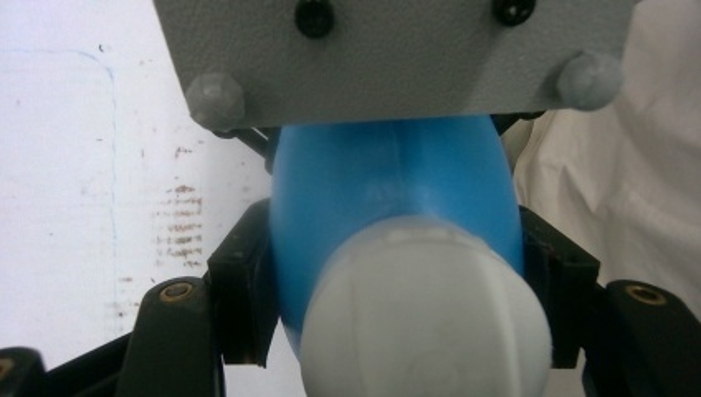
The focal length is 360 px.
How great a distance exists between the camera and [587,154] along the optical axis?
0.378 meters

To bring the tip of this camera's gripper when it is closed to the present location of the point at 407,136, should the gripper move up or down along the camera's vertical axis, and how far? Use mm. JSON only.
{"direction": "up", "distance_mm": 20}

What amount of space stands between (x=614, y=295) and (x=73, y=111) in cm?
39.0

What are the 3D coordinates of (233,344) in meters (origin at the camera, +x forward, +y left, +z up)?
(0.076, 0.025, -0.031)

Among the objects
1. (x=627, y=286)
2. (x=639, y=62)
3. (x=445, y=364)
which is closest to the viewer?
(x=445, y=364)

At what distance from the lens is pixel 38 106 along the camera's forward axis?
0.308 metres

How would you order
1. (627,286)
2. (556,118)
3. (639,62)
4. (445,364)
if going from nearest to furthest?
(445,364) → (627,286) → (639,62) → (556,118)

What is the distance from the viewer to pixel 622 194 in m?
0.344

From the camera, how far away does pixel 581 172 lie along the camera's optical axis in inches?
14.97

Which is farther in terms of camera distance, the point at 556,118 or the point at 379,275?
the point at 556,118

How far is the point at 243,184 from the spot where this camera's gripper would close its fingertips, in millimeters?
228

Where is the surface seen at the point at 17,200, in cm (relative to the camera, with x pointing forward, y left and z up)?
(31.0, 29.1, -0.2)

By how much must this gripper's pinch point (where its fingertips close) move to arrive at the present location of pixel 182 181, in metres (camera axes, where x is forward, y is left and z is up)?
(0.201, 0.157, 0.023)

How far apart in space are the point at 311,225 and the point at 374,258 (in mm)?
21

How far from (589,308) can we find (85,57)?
39.2cm

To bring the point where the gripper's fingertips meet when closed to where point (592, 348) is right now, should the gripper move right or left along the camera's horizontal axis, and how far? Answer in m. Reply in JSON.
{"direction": "right", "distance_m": 0.039}

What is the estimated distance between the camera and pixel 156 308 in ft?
0.214

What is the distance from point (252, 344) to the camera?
0.249ft

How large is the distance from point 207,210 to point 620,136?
0.402m

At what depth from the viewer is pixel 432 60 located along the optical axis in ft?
0.166

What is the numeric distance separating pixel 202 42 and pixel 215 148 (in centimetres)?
28.4

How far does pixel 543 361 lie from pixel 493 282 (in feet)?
0.048

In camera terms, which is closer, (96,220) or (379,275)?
(379,275)

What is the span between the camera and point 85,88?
309mm

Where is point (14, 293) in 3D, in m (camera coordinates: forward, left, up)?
(0.313, 0.296, -0.083)

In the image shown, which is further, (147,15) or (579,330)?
(147,15)

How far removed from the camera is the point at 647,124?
335mm
